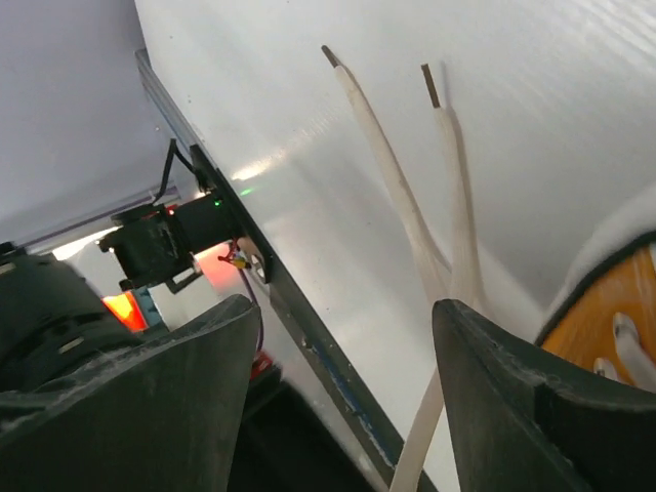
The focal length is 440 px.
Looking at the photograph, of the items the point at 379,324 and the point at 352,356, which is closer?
the point at 379,324

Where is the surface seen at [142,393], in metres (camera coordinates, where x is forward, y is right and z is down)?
(0.070, -0.029, 0.023)

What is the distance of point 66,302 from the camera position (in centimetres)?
18.9

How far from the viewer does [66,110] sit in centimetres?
65.3

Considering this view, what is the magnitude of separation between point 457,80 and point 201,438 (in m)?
0.146

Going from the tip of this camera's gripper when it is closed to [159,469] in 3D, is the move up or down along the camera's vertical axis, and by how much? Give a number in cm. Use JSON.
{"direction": "down", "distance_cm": 2.0}

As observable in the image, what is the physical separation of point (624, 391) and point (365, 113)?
0.603 ft

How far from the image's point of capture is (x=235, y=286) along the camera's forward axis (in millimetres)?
722

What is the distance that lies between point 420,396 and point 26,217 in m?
0.740

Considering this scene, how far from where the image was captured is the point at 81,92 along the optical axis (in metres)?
0.645

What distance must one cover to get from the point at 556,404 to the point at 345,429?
49.4 cm

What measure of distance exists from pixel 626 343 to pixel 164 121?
0.699 metres

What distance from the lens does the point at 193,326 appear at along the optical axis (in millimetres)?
110

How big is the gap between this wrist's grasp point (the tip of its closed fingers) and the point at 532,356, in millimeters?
72

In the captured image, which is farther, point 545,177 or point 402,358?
point 402,358

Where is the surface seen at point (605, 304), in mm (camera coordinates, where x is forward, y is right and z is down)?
(114, 74, 16)

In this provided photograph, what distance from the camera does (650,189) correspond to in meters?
0.120

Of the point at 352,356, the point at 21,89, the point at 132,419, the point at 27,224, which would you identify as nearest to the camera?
the point at 132,419

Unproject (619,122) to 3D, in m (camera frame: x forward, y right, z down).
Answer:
(0.120, 0.083, -0.035)

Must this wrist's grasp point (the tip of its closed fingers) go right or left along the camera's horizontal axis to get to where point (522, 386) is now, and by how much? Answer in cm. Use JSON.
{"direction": "right", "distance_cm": 2.7}

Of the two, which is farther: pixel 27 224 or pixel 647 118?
pixel 27 224

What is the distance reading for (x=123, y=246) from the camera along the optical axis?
475 mm

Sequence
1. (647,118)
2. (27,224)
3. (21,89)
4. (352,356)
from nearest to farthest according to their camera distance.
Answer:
(647,118)
(352,356)
(21,89)
(27,224)

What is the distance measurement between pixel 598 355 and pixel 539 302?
63 mm

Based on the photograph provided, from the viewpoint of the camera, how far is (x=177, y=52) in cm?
47.8

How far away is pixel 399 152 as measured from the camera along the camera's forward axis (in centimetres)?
21.7

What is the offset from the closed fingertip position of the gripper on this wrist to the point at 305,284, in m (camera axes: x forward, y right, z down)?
(0.303, -0.027, 0.021)
